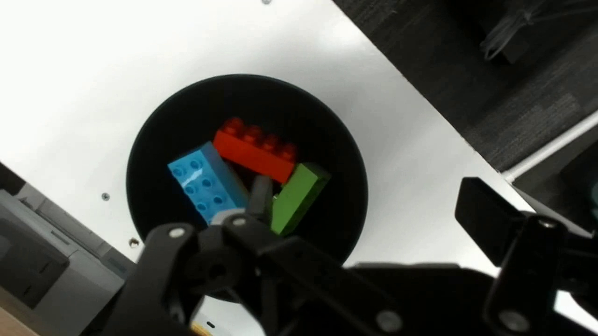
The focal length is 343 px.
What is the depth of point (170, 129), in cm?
23.9
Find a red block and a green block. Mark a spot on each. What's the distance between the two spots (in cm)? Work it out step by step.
Red block: at (254, 154), depth ≈ 26.8 cm
Green block: at (300, 198), depth ≈ 26.8 cm
Difference in the image plane ≈ 5.0 cm
Depth difference = 26.8 - 26.8 = 0.0 cm
Straight-line distance = sqrt(difference in the image plane^2 + depth difference^2) = sqrt(5.0^2 + 0.0^2) = 5.0 cm
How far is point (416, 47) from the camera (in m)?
1.069
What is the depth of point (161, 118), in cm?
23.0
